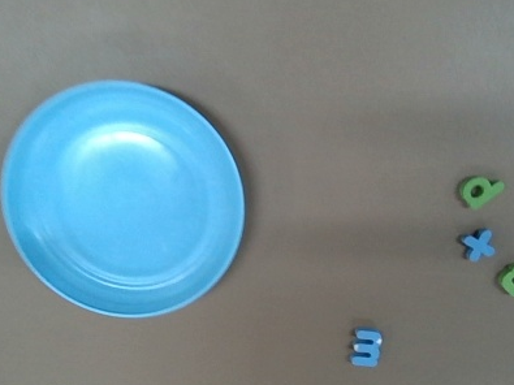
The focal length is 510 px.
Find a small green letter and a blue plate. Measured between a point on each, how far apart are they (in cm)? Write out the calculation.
Small green letter: at (478, 191), depth ≈ 43.1 cm
Blue plate: at (125, 202), depth ≈ 43.5 cm
Difference across the image ≈ 30.3 cm
Depth difference = 43.5 - 43.1 = 0.4 cm
Distance = √(difference across the image² + depth difference²) = √(30.3² + 0.4²) = 30.3 cm
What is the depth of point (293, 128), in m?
0.42
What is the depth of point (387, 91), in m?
0.41
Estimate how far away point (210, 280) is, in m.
0.43
